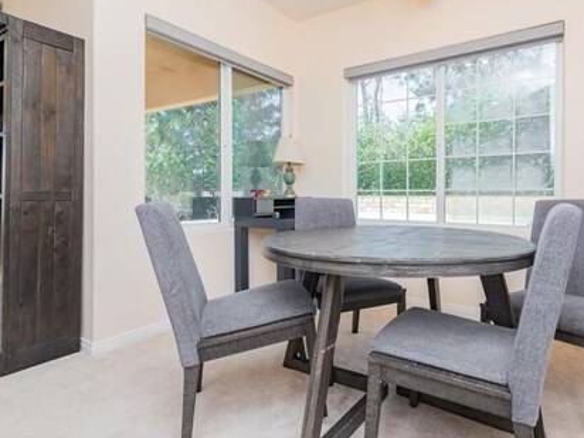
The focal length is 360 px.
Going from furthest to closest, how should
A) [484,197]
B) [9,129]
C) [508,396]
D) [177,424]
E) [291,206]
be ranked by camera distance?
[291,206] > [484,197] > [9,129] > [177,424] > [508,396]

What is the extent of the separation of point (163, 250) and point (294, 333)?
1.89ft

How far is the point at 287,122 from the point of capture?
362cm

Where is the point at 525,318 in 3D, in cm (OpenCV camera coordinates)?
(63, 27, 89)

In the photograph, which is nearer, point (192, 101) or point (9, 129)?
point (9, 129)

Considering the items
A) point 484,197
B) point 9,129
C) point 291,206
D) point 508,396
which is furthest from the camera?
point 291,206

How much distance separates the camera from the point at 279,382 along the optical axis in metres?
1.88

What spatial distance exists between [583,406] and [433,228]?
101cm

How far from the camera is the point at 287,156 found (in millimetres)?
3291

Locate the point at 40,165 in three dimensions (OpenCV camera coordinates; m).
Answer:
(-1.35, -0.31, 2.24)

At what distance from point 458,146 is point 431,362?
2095mm

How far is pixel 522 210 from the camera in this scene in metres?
2.37

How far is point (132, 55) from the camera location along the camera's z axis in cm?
241

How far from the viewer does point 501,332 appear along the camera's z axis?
1167mm

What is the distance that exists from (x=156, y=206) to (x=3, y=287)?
1.34 m

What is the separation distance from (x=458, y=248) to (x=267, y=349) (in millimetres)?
1447

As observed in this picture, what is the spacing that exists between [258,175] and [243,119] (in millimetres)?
516

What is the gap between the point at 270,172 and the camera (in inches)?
140

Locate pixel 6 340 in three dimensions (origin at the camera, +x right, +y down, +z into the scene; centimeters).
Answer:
(-143, 61, 219)

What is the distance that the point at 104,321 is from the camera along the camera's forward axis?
2381 millimetres

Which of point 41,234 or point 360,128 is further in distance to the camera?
point 360,128

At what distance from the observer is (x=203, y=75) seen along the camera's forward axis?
117 inches

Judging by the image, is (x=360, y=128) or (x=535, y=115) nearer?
(x=535, y=115)
